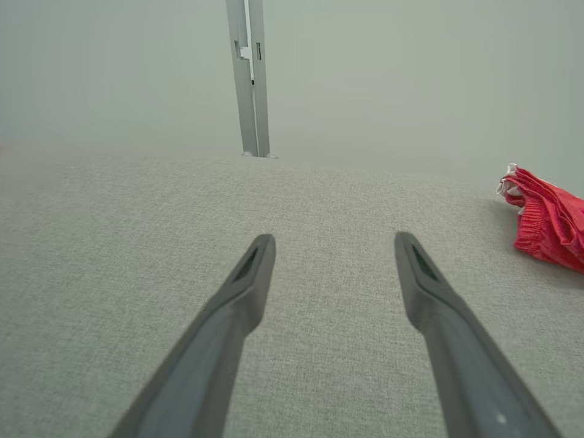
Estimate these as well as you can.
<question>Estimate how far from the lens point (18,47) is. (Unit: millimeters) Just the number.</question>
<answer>802</answer>
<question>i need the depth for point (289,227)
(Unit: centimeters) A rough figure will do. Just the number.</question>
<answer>30</answer>
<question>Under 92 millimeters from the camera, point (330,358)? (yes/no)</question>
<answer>no</answer>
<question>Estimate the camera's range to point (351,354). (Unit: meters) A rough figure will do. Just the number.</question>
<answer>0.20</answer>
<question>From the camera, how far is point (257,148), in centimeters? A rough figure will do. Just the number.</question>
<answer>83</answer>
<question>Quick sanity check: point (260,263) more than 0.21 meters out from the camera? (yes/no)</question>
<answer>no</answer>
